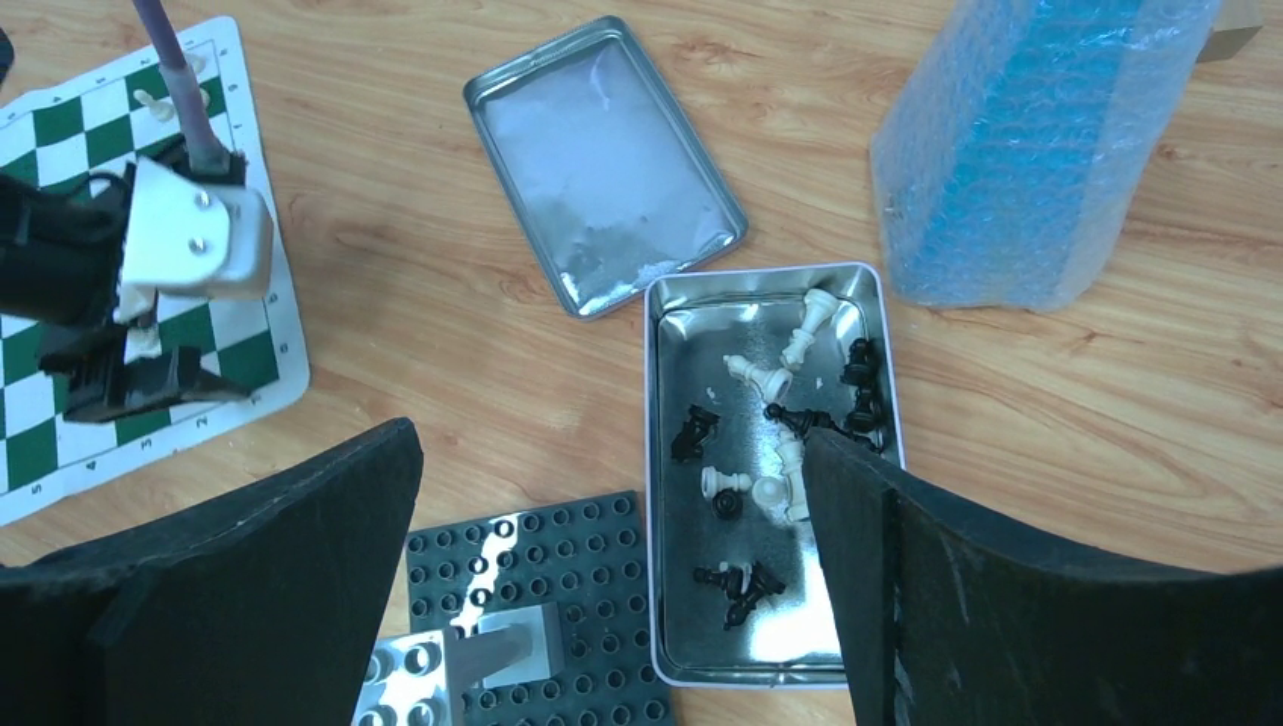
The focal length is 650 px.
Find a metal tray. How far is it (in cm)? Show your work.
Position in the image: (625, 207)
Endpoints: (513, 209), (687, 120)
Apparent size = sqrt((687 - 513)**2 + (209 - 120)**2) = 195 px
Physical size ~ 12.3 cm
Distance from the camera = focal length * physical size / apparent size = 650 * 12.3 / 195 = 41.0 cm
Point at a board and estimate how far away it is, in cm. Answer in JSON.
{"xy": [77, 127], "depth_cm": 48.8}
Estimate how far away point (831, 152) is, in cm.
39.2
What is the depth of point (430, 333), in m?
0.39
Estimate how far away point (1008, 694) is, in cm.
6.8
